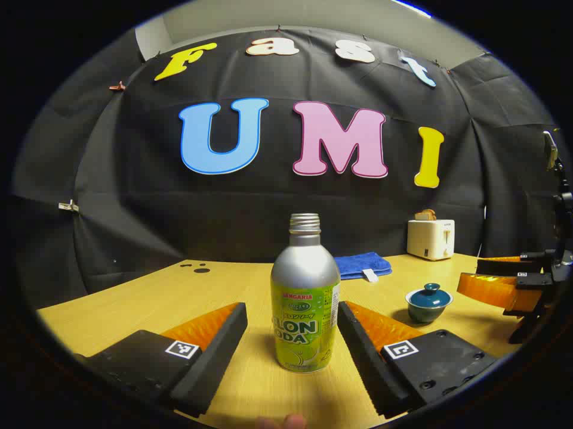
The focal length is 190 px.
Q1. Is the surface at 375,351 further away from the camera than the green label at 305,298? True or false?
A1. false

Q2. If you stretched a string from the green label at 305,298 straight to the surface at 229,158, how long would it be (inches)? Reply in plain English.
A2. The green label at 305,298 and the surface at 229,158 sit about 18 in from each other.

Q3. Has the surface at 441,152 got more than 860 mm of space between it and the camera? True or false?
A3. false

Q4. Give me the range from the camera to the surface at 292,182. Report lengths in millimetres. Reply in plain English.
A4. Along the camera's viewing axis, the surface at 292,182 is 507 mm out.

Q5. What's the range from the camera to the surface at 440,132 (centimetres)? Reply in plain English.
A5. In camera coordinates, the surface at 440,132 has a depth of 51 cm.

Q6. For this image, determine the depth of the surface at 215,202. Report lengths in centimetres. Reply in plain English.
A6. The camera sees the surface at 215,202 at a depth of 51 cm.

